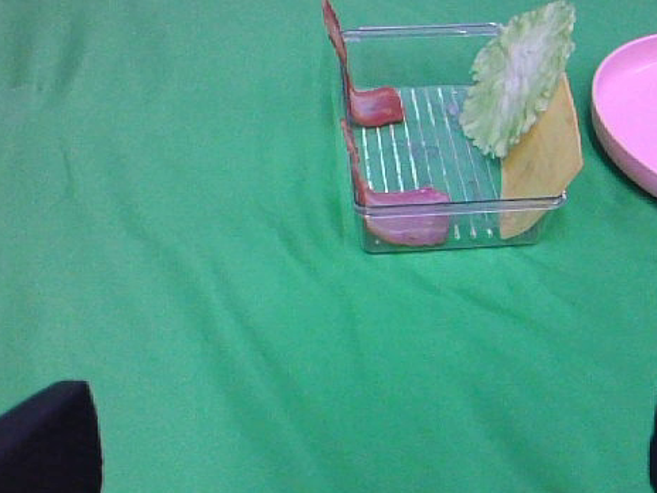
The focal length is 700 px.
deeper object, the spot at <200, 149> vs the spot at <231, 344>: spot at <200, 149>
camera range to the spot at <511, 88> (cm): 50
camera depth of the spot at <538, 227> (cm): 44
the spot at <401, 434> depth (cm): 38
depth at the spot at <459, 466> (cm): 37
